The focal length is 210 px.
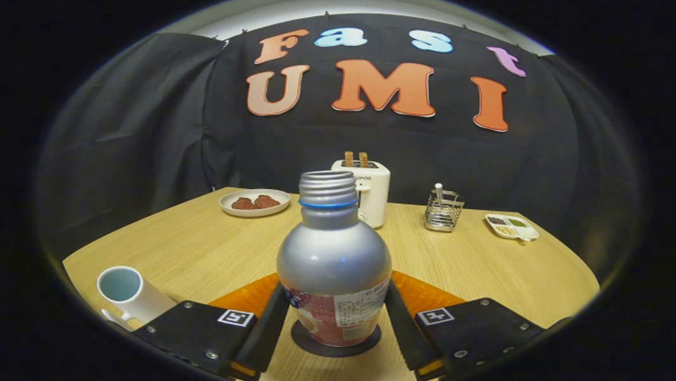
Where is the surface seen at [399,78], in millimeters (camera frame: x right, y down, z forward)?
(222, -457, 597)

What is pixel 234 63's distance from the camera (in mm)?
719

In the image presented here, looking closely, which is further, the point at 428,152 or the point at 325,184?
the point at 428,152

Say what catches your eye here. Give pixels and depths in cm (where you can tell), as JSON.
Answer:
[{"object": "silver bottle", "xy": [334, 262], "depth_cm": 9.3}, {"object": "wire holder", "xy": [443, 210]}, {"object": "small divided dish", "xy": [512, 226]}, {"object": "dark round coaster", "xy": [307, 344]}, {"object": "white toaster", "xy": [371, 195], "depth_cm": 44.7}, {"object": "white cup", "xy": [121, 288]}]

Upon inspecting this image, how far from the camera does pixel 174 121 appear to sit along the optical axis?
2.137 ft

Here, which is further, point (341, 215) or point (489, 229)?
point (489, 229)

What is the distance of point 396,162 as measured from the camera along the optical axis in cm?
68.1

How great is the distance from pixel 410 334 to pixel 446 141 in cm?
69.7

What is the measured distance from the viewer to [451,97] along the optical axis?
0.56 meters

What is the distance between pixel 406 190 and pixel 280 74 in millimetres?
737

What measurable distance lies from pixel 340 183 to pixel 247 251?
0.31 meters

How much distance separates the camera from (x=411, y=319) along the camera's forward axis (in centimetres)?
7.5

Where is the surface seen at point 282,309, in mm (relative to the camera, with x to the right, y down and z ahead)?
(-34, 85, 103)

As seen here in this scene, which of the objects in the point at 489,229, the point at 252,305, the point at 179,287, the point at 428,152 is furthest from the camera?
the point at 428,152

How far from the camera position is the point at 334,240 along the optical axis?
9.8 cm

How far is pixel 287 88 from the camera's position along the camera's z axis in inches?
28.10

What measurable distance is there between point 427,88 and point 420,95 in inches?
1.74

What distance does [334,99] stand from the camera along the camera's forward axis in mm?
680
